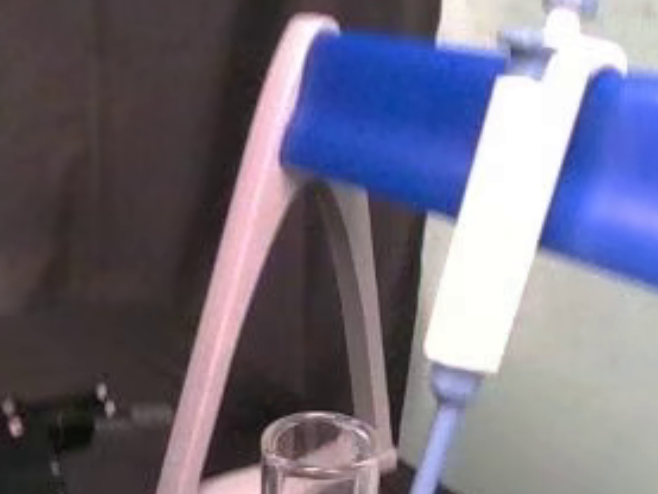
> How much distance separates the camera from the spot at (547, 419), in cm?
88.5 centimeters.
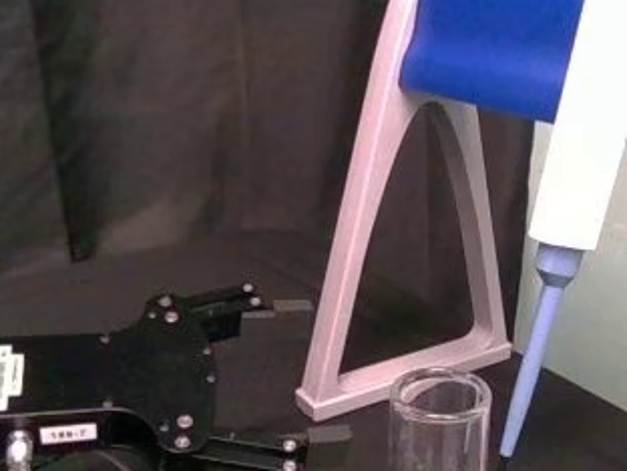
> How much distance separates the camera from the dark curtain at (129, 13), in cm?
71.6 centimeters.
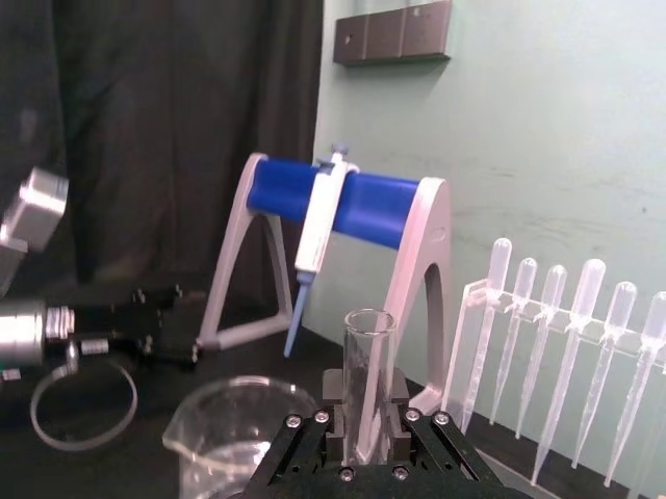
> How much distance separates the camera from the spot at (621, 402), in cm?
64.3 centimeters.
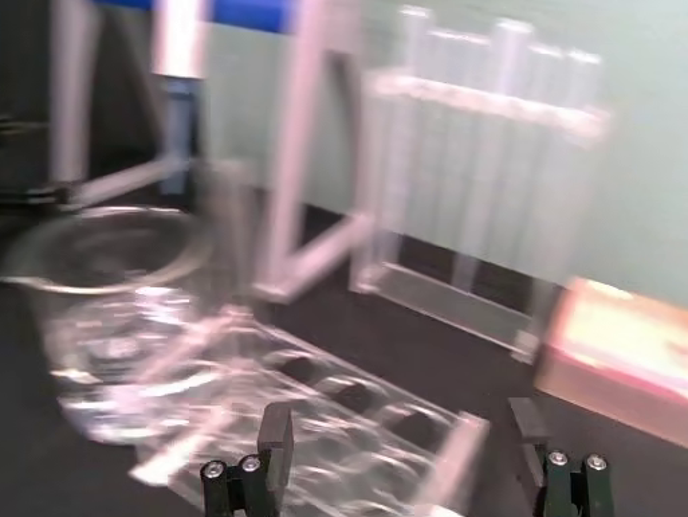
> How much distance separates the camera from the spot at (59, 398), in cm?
35.2 centimeters.
